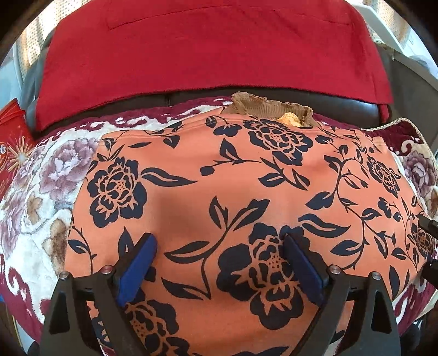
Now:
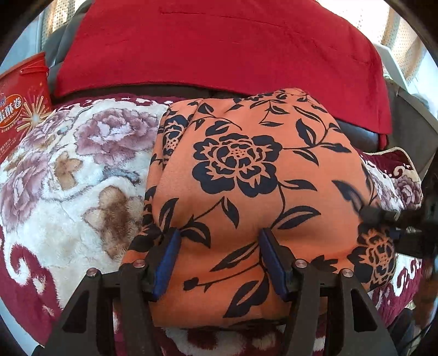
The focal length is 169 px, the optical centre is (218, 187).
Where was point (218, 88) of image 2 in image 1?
[171, 91]
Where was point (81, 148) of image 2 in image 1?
[42, 187]
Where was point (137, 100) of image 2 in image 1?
[91, 125]
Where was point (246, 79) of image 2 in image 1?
[199, 73]
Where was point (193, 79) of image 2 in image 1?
[144, 89]
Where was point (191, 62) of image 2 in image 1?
[138, 72]
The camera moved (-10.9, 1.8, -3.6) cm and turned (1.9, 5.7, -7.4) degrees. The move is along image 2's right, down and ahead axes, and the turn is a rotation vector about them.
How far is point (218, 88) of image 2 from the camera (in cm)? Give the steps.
Match in image 1: (171, 91)
Lens distortion: too large to triangulate
Depth by eye ≈ 35.8 cm
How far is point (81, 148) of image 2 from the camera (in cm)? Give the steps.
Match in image 1: (42, 187)
Lens distortion: too large to triangulate
Depth by eye ≈ 16.1 cm
